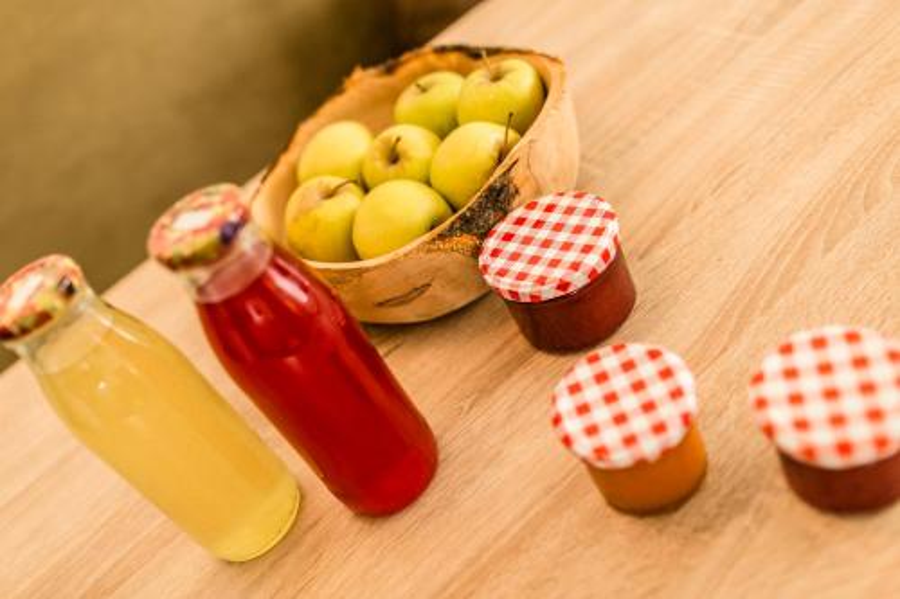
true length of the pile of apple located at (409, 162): 20 cm.
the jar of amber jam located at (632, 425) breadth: 7 cm.
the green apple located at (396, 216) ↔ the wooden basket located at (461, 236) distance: 5 cm.
